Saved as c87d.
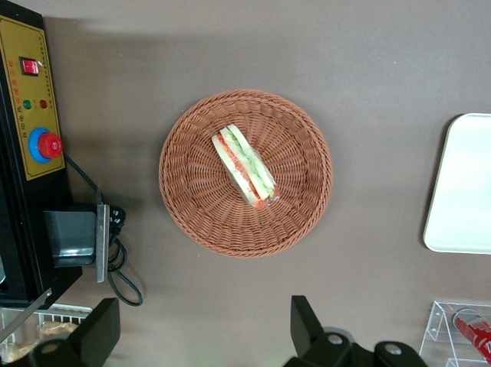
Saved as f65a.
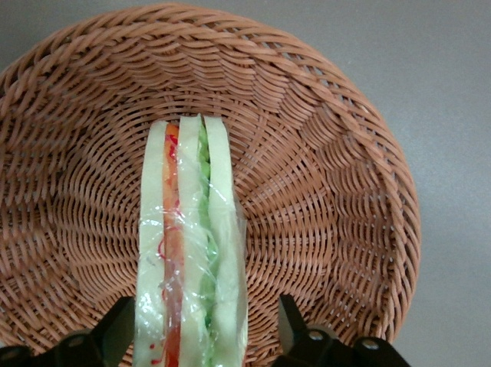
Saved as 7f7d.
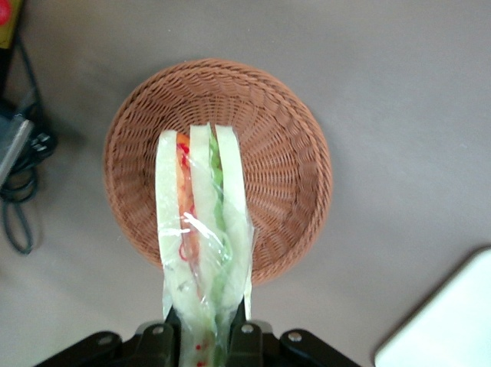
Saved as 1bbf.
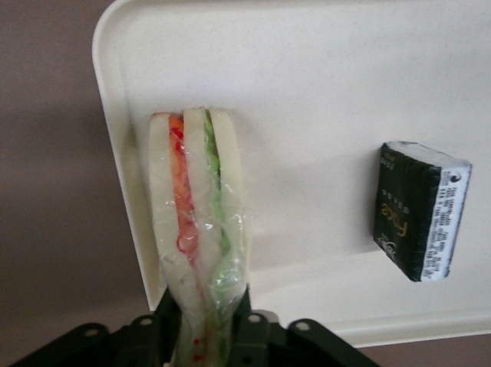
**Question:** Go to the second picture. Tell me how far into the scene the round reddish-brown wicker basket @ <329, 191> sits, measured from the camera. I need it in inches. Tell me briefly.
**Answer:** I'd estimate 8.3 inches.

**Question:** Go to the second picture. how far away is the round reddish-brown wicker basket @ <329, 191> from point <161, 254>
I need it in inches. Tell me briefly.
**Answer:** I get 4.9 inches.

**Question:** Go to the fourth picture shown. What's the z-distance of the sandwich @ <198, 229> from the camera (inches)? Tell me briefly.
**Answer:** Somewhere near 5.6 inches.

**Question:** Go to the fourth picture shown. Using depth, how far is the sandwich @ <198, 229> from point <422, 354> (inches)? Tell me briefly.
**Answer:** roughly 10.5 inches

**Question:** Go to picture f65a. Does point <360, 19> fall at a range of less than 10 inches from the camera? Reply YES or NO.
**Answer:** YES.

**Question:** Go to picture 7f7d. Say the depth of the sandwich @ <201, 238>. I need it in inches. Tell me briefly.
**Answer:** Approximately 5.4 inches.

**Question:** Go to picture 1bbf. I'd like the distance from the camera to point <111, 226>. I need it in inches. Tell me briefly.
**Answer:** That's 8.3 inches.

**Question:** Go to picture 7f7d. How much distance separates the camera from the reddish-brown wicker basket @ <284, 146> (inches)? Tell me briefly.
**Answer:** The camera is 15.3 inches from the reddish-brown wicker basket @ <284, 146>.

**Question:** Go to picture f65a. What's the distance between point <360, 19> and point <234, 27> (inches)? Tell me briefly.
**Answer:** ~3.8 inches

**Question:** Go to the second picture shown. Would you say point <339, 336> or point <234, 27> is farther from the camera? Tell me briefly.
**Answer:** Point <339, 336>, I'd say.

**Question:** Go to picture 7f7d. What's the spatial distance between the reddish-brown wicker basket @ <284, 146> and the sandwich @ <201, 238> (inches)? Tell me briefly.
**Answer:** Straight line: 10.6 inches.

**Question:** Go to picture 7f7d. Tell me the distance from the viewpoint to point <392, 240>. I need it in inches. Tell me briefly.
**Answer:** Depth: 16.3 inches.

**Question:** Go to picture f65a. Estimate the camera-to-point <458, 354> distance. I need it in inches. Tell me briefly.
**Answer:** Somewhere near 10.1 inches.

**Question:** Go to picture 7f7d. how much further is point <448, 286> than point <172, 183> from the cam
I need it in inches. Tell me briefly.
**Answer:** Roughly 10.6 inches farther from the camera.

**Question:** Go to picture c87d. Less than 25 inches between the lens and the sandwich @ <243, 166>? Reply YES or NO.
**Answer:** YES.

